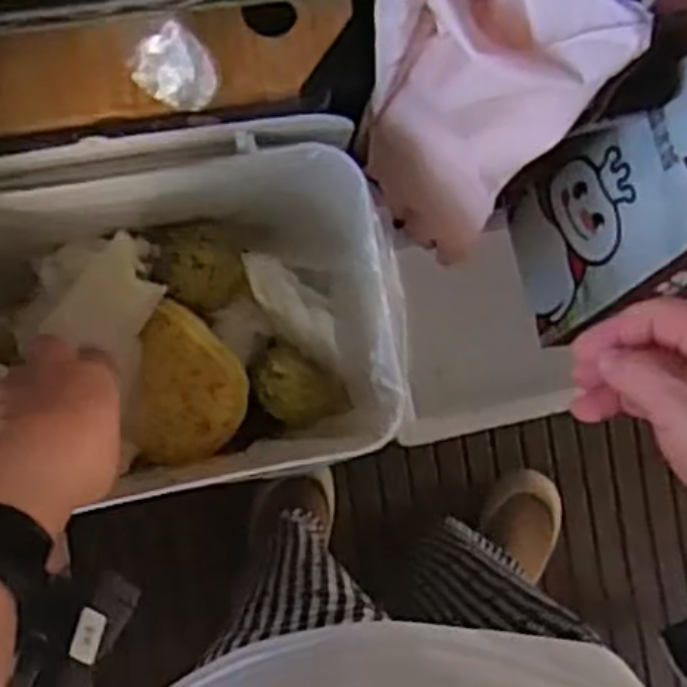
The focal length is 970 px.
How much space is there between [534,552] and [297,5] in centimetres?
84.9

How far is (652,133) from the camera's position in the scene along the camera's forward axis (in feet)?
2.250

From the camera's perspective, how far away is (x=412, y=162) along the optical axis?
59.8 cm

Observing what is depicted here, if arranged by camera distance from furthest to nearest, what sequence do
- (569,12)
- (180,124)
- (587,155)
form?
(587,155), (180,124), (569,12)

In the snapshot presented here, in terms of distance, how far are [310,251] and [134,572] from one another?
0.673 meters

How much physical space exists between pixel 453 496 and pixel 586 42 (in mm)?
841

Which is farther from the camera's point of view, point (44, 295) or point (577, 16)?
point (44, 295)

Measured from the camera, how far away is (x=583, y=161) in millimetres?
751

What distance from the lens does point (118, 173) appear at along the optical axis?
53.2cm

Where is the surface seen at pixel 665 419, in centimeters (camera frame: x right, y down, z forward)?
(13.2, 3.1, 39.5)

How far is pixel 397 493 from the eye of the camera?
123.0 centimetres

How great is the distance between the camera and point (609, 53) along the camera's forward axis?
1.500 ft

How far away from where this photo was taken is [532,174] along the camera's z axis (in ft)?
2.639

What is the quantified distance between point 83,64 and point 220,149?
80mm

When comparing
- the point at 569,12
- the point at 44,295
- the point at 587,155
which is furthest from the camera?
the point at 587,155

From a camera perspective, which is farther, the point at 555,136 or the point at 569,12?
the point at 555,136

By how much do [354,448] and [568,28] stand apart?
0.786 ft

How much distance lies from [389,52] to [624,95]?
0.256 metres

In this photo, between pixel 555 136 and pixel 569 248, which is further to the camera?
pixel 569 248

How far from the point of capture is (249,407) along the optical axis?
0.690 metres

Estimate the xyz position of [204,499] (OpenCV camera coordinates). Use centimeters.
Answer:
(-17.7, 19.8, 122.9)

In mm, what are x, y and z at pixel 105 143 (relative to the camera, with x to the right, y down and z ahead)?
(-123, -103, 512)

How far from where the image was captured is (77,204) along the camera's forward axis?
0.556 meters
